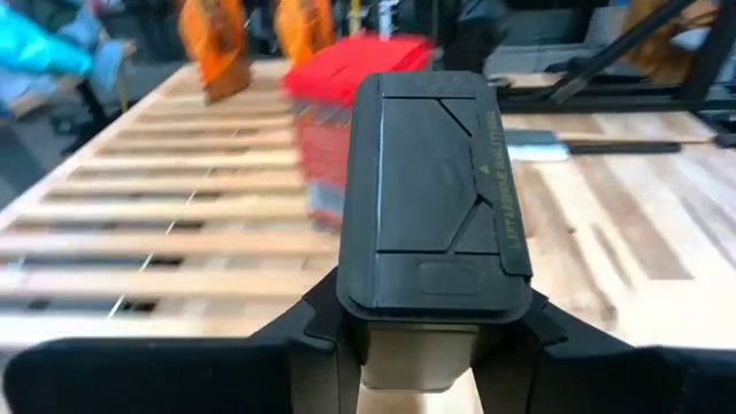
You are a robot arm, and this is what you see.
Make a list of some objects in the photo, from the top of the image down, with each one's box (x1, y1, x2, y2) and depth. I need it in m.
- black metal frame: [498, 0, 736, 114], 0.623 m
- red plastic container: [284, 36, 432, 225], 0.143 m

